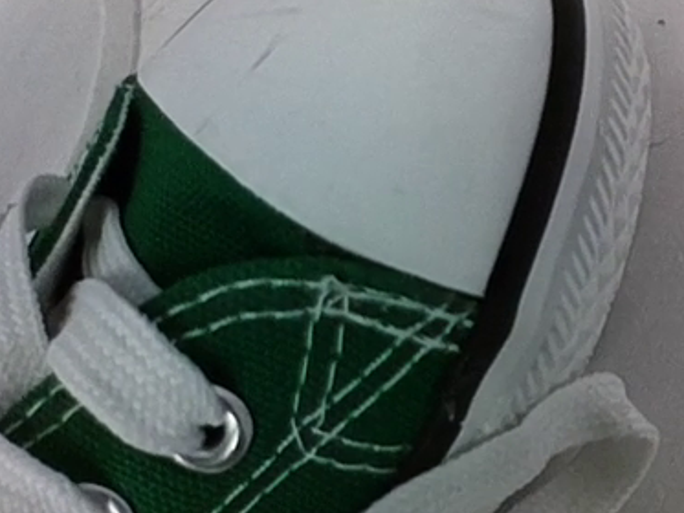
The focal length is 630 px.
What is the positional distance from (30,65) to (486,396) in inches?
6.60

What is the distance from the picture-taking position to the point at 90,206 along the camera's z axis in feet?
0.22

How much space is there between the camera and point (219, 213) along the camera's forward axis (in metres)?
0.07

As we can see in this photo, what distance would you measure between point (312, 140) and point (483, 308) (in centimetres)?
2.5

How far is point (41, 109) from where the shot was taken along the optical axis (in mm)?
160

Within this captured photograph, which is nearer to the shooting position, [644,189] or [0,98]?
[644,189]

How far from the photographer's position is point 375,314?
60 mm

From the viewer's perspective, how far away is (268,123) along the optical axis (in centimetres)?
6.9

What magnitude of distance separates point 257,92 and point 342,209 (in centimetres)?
1.9

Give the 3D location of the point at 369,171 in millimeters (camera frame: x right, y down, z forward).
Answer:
(3, -9, 65)

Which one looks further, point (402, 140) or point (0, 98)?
point (0, 98)

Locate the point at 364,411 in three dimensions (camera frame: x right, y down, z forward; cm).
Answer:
(0.2, 1.5, 5.9)

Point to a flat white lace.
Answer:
[567,453]

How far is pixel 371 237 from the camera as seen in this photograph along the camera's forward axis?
0.06 metres

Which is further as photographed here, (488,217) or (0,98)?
(0,98)

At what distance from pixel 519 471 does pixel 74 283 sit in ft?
0.18

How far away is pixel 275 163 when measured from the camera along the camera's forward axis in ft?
0.22

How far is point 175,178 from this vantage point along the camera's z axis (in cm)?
6.7
